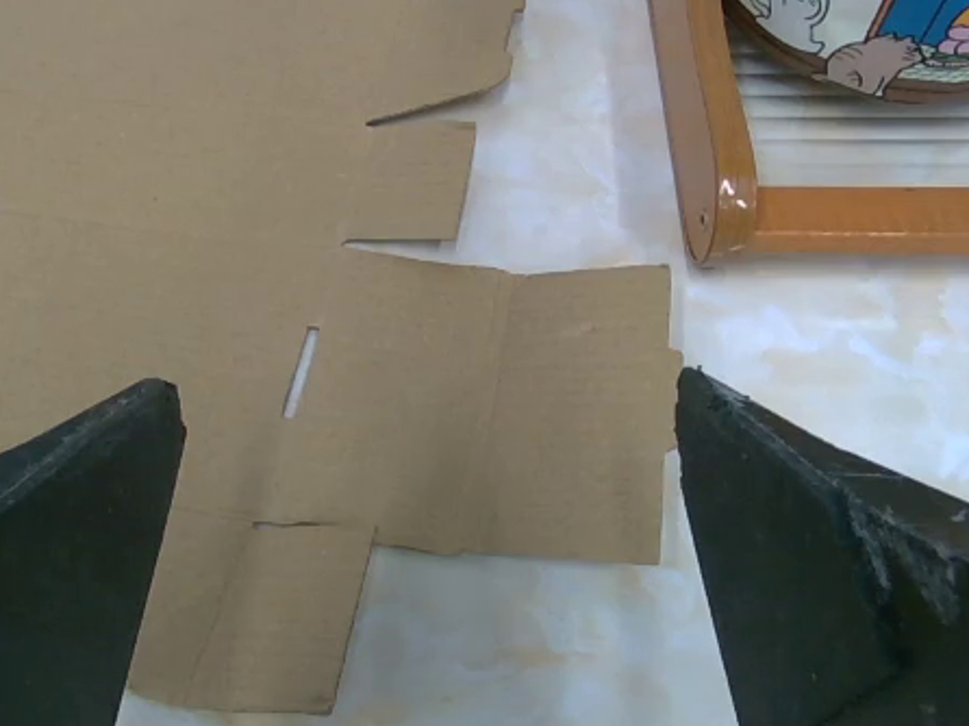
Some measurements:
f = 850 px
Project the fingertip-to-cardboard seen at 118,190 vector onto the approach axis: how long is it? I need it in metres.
0.130
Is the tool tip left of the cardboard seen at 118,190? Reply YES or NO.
NO
